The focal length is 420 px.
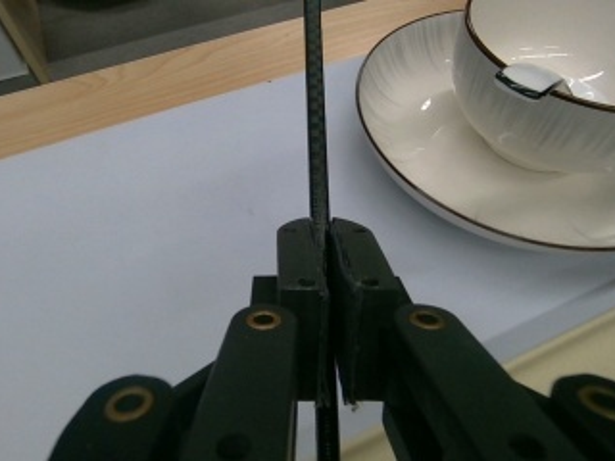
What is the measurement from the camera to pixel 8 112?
0.934 feet

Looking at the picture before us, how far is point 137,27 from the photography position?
1.350m

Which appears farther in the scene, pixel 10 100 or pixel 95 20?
pixel 95 20

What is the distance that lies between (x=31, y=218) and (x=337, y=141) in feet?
0.573

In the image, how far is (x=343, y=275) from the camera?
0.268 ft

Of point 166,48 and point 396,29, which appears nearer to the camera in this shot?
point 396,29

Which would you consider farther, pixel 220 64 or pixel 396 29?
pixel 220 64

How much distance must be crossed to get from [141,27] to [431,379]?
1578mm

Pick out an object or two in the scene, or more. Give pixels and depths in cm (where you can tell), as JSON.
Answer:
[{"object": "white bowl", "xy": [585, 116], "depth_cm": 16.4}, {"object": "thin black chopstick", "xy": [314, 106]}]

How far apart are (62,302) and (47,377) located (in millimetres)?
34

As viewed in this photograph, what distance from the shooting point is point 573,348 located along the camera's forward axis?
0.586 ft

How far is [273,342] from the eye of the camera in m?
0.063

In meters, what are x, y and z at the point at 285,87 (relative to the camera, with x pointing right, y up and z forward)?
(-0.015, 0.095, 0.275)

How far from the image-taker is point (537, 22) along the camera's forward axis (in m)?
0.226

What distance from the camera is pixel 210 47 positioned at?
332 mm

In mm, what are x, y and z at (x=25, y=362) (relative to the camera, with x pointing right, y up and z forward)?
(-121, -57, 169)

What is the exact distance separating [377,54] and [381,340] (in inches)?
8.30

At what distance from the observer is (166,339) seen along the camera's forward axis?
178mm
